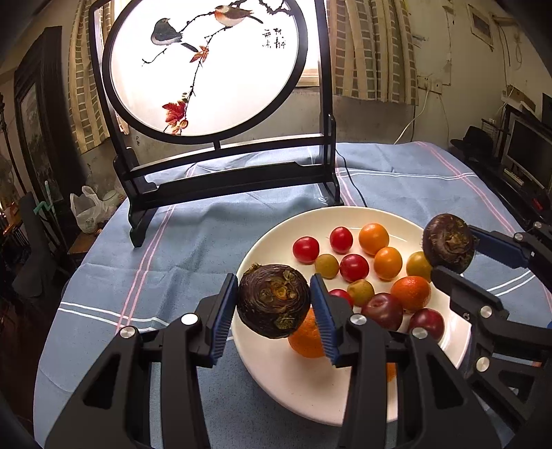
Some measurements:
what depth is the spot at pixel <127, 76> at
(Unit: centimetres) 19.1
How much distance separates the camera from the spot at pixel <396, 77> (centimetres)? 59.9
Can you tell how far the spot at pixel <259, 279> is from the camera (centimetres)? 11.4
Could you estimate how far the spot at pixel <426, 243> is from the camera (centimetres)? 10.6
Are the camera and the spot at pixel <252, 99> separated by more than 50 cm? no
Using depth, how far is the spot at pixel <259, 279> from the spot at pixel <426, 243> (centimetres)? 10.4
